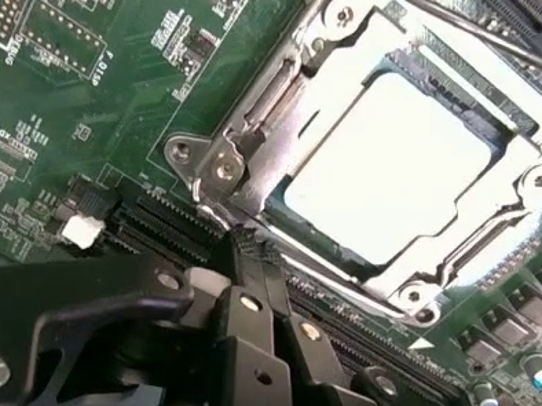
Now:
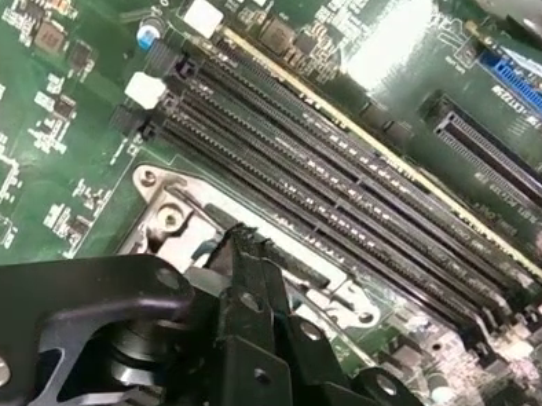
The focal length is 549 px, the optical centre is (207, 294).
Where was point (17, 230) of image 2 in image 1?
[112, 56]
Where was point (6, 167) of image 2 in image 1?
out of view
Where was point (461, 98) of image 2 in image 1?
out of view
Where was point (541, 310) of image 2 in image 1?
out of view
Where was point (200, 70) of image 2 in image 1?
out of view
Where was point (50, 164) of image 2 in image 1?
out of view
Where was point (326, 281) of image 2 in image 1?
[534, 126]
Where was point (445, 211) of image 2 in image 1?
out of view
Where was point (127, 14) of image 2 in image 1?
out of view
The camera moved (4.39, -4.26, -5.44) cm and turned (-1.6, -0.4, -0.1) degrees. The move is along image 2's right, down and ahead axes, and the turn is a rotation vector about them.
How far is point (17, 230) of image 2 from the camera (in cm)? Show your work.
In image 1: (112, 56)
Lens distortion: small
Without the rotation = (112, 56) rotated by (1.6, 0.4, 0.1) degrees = (115, 38)
Disparity in y = 38 − 230 = -192 px
Pixels from centre = 38 − 294 = -256 px
Depth = (focal length × move down − pixels from centre × move ahead) ÷ disparity = (549 × (-4.26) − (-256) × (-5.44)) ÷ (-192) = (-2338.74 − 1392.64) ÷ (-192) = -3731.38 ÷ (-192) = 19.4 cm
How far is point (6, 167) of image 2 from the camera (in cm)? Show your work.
In image 1: out of view, so can't triangulate
Estimated depth ≈ 17.8 cm
